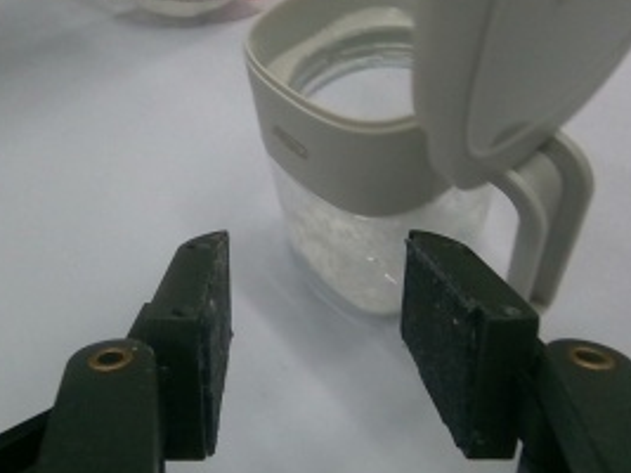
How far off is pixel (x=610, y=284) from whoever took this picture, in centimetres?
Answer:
20.9cm.
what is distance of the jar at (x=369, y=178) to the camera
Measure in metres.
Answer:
0.143m.
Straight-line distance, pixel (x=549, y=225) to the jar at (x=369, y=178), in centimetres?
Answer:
5.1cm.
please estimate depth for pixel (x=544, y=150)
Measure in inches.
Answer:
5.4in.
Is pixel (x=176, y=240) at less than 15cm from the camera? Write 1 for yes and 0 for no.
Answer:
0
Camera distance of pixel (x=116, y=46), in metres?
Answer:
0.356m.
